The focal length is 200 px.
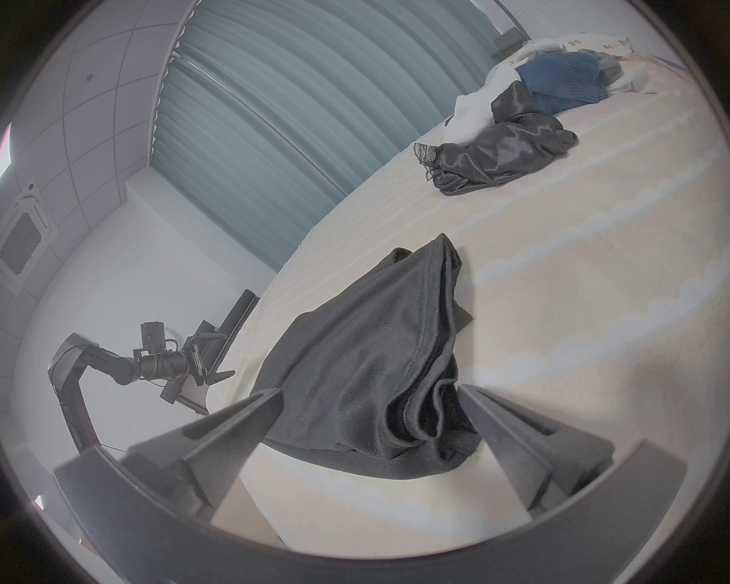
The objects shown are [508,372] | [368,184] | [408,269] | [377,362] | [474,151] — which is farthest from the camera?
[368,184]

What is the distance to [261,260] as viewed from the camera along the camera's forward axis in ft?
8.402

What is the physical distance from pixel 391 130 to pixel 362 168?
37.4 cm

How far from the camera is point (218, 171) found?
5.228 ft

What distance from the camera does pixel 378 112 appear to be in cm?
107.1

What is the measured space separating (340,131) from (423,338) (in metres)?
1.669

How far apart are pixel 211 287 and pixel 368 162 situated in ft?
7.615

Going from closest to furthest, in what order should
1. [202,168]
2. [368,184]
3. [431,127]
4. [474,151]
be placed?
[474,151] → [368,184] → [431,127] → [202,168]

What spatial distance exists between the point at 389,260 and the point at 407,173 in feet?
1.442

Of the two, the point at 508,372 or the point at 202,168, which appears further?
the point at 202,168

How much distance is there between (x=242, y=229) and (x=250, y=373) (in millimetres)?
2389

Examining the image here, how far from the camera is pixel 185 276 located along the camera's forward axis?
6.287 ft

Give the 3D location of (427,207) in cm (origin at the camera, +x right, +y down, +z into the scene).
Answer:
(9.6, -12.9, 27.7)

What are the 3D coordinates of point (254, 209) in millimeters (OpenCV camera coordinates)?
(-1220, -923, 1915)

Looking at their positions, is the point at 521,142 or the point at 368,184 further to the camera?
the point at 368,184

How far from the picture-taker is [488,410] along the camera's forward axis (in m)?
0.065

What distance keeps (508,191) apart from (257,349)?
0.614 meters

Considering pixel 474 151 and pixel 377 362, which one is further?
pixel 474 151

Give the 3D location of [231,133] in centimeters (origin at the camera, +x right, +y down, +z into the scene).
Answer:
(-122.1, -145.6, 127.4)

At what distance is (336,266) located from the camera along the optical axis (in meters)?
0.419

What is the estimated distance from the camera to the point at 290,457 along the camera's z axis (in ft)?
0.503

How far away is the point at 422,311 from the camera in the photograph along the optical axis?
12.6cm

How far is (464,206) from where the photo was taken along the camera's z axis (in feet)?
0.685
